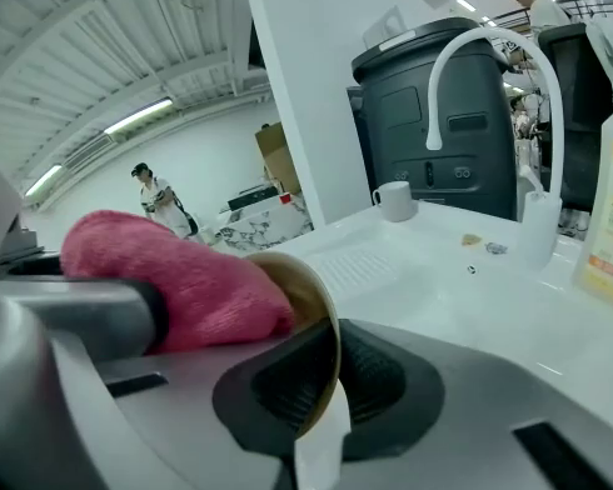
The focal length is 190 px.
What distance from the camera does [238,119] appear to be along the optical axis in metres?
3.462

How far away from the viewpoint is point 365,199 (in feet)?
2.584

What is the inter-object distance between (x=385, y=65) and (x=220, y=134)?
4.030 metres

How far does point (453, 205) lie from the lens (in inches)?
21.28

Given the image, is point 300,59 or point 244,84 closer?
point 300,59

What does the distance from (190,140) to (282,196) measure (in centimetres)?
370.8

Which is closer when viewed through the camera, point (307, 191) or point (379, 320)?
point (379, 320)

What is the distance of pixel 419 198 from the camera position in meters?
0.637

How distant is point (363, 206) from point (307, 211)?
369 millimetres

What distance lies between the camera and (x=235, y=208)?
175.1 cm

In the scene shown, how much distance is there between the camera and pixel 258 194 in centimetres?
176.7

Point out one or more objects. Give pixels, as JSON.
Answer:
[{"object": "bowl", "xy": [310, 316]}]

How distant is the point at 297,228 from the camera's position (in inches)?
42.93

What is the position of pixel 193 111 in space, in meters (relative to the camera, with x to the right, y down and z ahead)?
(-2.422, -2.646, 3.143)

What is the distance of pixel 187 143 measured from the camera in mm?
3374

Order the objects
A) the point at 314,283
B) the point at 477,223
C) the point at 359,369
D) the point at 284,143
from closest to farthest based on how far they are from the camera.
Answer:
1. the point at 359,369
2. the point at 314,283
3. the point at 477,223
4. the point at 284,143

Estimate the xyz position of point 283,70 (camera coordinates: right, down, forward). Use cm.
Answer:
(-10.4, -61.8, 52.6)

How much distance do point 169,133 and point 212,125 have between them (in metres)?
0.927
